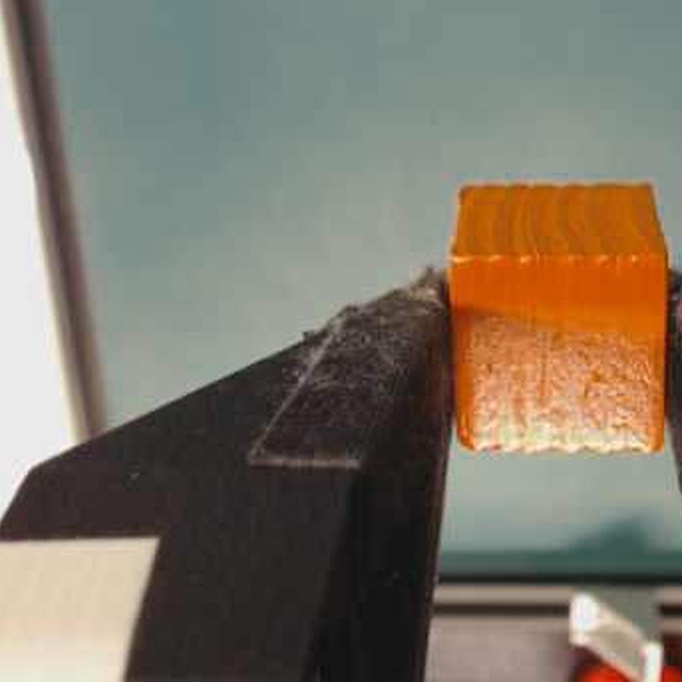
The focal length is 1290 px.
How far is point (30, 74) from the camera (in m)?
0.380
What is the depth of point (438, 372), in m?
0.129
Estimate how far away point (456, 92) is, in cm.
38.3
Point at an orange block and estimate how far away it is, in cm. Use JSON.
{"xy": [559, 265], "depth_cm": 13.1}
